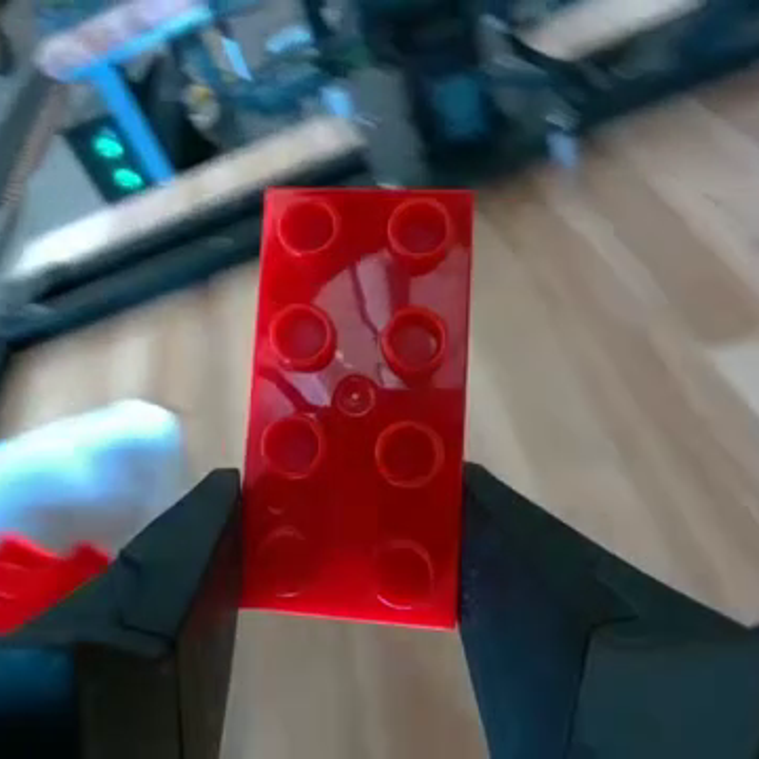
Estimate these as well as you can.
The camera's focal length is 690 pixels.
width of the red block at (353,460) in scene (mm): 29
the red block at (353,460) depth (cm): 9
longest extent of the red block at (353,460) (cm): 6
